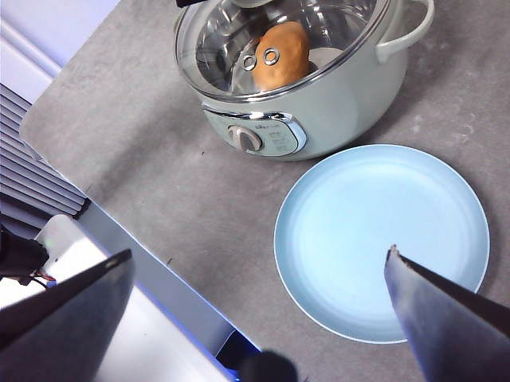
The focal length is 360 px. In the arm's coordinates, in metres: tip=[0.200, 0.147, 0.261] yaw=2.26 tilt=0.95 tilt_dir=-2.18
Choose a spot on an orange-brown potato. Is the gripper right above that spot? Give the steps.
Orange-brown potato: pixel (280, 54)
Where the gripper would land: (351, 346)
Error right in the picture ~ -0.028 m
Error up in the picture ~ 0.279 m
Picture right, in the arm's axes = (cos(yaw), sin(yaw)) = (cos(2.26), sin(2.26)) = (-0.636, 0.772)
Picture up, in the arm's axes = (-sin(yaw), cos(yaw)) = (-0.772, -0.636)
Move = error right * picture right + error up * picture up = -0.028 * (-0.636, 0.772) + 0.279 * (-0.772, -0.636) = (-0.198, -0.199) m
New position = tip + move = (0.200, 0.147) + (-0.198, -0.199) = (0.002, -0.052) m
Distance to move = sqrt((-0.198)**2 + (-0.199)**2) = 0.281 m
Lined up (within 0.02 m)? 0.281 >= 0.02, so no
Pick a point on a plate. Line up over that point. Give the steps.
Plate: pixel (382, 231)
Where the gripper would land: (351, 346)
Error right in the picture ~ 0.044 m
Error up in the picture ~ 0.106 m
Picture right, in the arm's axes = (cos(yaw), sin(yaw)) = (cos(2.26), sin(2.26)) = (-0.636, 0.772)
Picture up, in the arm's axes = (-sin(yaw), cos(yaw)) = (-0.772, -0.636)
Move = error right * picture right + error up * picture up = 0.044 * (-0.636, 0.772) + 0.106 * (-0.772, -0.636) = (-0.110, -0.033) m
New position = tip + move = (0.200, 0.147) + (-0.110, -0.033) = (0.090, 0.114) m
Distance to move = sqrt((-0.110)**2 + (-0.033)**2) = 0.115 m
Lined up before the move (within 0.02 m)? 0.115 >= 0.02, so no
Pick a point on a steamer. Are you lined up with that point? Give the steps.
Steamer: pixel (343, 95)
Where the gripper would land: (351, 346)
Error right in the picture ~ 0.030 m, ignoring height (the point only appears left of the landing spot because of the viewpoint)
Error up in the picture ~ 0.208 m
Picture right, in the arm's axes = (cos(yaw), sin(yaw)) = (cos(2.26), sin(2.26)) = (-0.636, 0.772)
Picture up, in the arm's axes = (-sin(yaw), cos(yaw)) = (-0.772, -0.636)
Move = error right * picture right + error up * picture up = 0.030 * (-0.636, 0.772) + 0.208 * (-0.772, -0.636) = (-0.180, -0.109) m
New position = tip + move = (0.200, 0.147) + (-0.180, -0.109) = (0.020, 0.038) m
Distance to move = sqrt((-0.180)**2 + (-0.109)**2) = 0.210 m
Lined up (within 0.02 m)? 0.210 >= 0.02, so no
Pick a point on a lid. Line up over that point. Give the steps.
Lid: pixel (215, 48)
Where the gripper would land: (351, 346)
Error right in the picture ~ -0.115 m
Error up in the picture ~ 0.338 m
Picture right, in the arm's axes = (cos(yaw), sin(yaw)) = (cos(2.26), sin(2.26)) = (-0.636, 0.772)
Picture up, in the arm's axes = (-sin(yaw), cos(yaw)) = (-0.772, -0.636)
Move = error right * picture right + error up * picture up = -0.115 * (-0.636, 0.772) + 0.338 * (-0.772, -0.636) = (-0.188, -0.304) m
New position = tip + move = (0.200, 0.147) + (-0.188, -0.304) = (0.012, -0.157) m
Distance to move = sqrt((-0.188)**2 + (-0.304)**2) = 0.357 m
Lined up before the move (within 0.02 m)? 0.357 >= 0.02, so no
